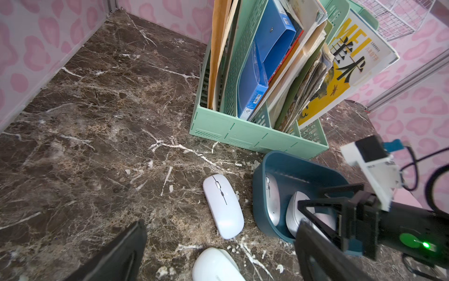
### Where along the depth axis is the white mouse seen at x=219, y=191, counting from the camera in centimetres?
~30.0 centimeters

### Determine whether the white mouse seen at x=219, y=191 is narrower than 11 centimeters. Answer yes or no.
yes

